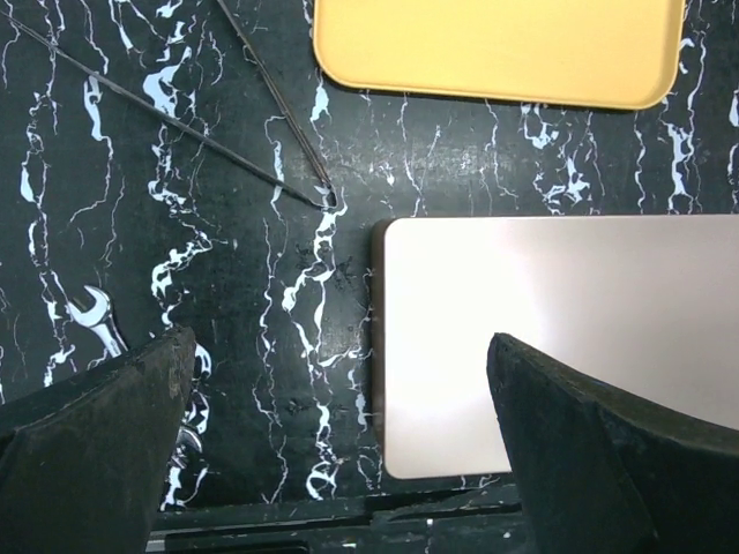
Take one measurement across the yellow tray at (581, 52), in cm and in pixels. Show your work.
Actual span ≈ 30.7 cm
Opposite edges: (315, 54), (678, 54)
Apparent span = 678 - 315 = 363 px
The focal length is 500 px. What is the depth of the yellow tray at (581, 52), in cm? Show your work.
Distance from the camera = focal length * actual span / apparent span = 500 * 30.7 / 363 = 42.3 cm
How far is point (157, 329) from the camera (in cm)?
41.7
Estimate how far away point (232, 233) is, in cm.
41.3
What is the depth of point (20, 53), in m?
0.380
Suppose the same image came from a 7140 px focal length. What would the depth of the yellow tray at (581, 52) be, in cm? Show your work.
Distance from the camera = focal length * actual span / apparent span = 7140 * 30.7 / 363 = 603.9 cm
